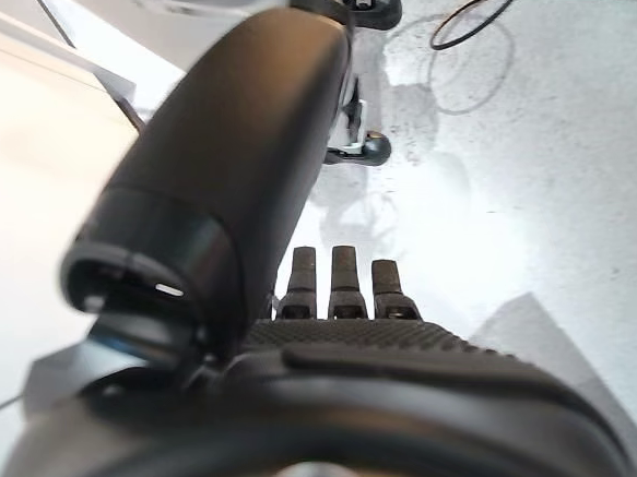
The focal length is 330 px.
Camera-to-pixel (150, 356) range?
Approx. 4.9 centimetres
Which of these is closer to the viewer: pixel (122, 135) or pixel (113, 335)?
Pixel (113, 335)
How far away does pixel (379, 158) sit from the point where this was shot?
Approx. 59.9 centimetres
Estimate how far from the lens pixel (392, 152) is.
Approx. 62.7 centimetres
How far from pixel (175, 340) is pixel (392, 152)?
Approx. 62.6 centimetres
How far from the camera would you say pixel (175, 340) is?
Approx. 5.0 centimetres
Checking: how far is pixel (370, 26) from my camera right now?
Approx. 58.7 centimetres
